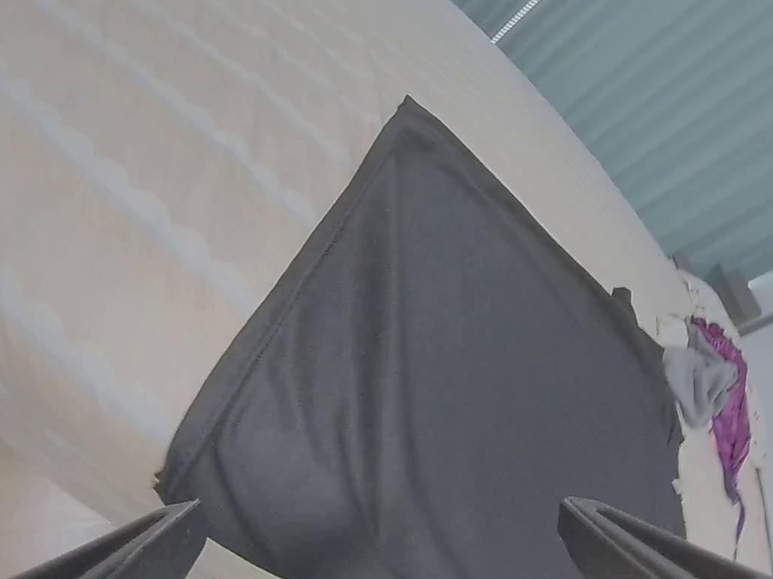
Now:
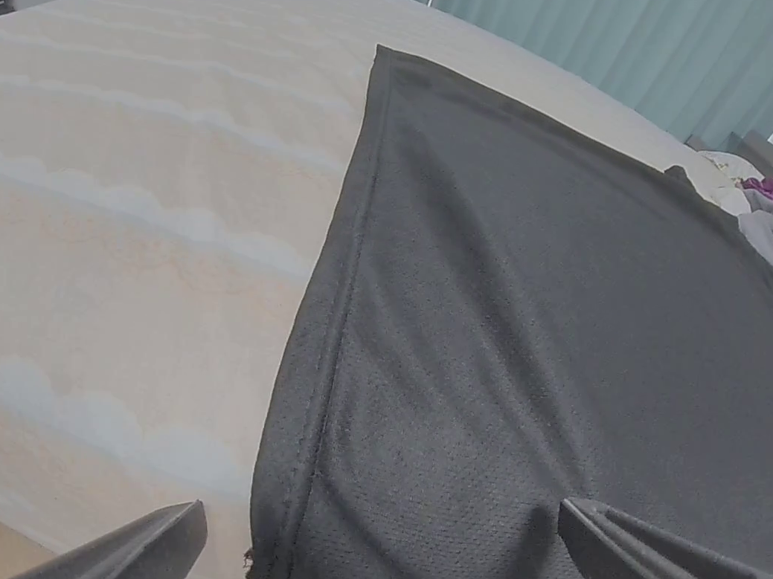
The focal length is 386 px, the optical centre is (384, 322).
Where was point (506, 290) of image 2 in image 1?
[386, 363]
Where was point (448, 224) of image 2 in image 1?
[370, 298]
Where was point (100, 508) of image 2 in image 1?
[70, 416]
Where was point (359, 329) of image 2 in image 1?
[270, 361]
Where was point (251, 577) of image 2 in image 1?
[156, 488]
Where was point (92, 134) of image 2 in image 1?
[136, 128]
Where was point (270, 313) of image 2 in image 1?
[218, 330]
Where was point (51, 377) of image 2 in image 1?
[66, 327]
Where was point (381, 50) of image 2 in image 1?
[406, 103]
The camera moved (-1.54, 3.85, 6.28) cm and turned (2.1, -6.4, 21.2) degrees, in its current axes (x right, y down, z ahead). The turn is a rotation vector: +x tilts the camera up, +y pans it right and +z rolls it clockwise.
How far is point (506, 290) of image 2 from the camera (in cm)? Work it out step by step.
In image 1: (386, 363)
Lens distortion: small
With the camera's turn undone = (386, 363) rotated by (-2.1, 6.4, -21.2) degrees = (446, 366)
Shift in y = 366 - 290 = 76 px
Pixels from centre = 366 - 322 = 44 px
Depth = (focal length * move down - pixels from centre * move ahead) / shift = (386 * 3.85 - 44 * 6.28) / 76 = (1486.1 - 276.32) / 76 = 1209.78 / 76 = 15.9 cm
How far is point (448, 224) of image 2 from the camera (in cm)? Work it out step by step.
In image 1: (370, 298)
Lens distortion: small
With the camera's turn undone = (370, 298) rotated by (-2.1, 6.4, -21.2) degrees = (407, 311)
Shift in y = 311 - 224 = 87 px
Pixels from centre = 311 - 322 = -11 px
Depth = (focal length * move down - pixels from centre * move ahead) / shift = (386 * 3.85 - (-11) * 6.28) / 87 = (1486.1 - (-69.08)) / 87 = 1555.18 / 87 = 17.9 cm
